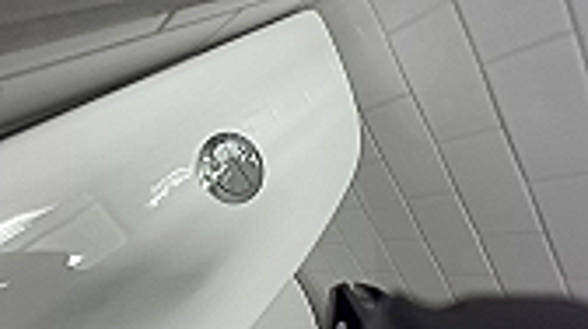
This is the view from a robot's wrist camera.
width of the flush button at (229, 166) in scene: 58mm
